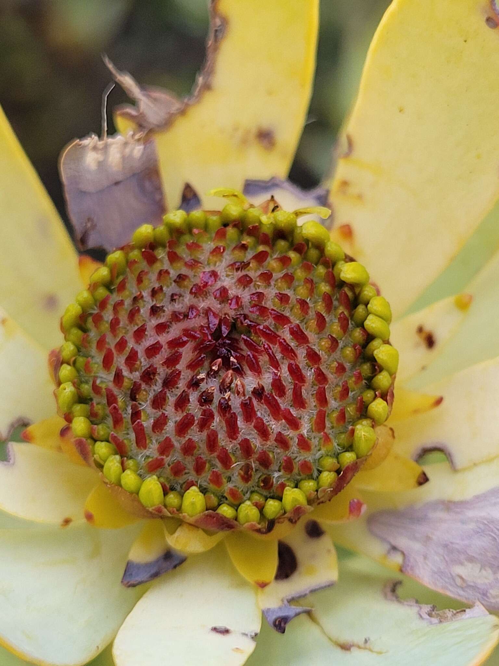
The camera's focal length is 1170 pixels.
the central disc of flower physical width - 3.1 cm
camera depth of the yellow bract at [425, 336] - 11.5 cm
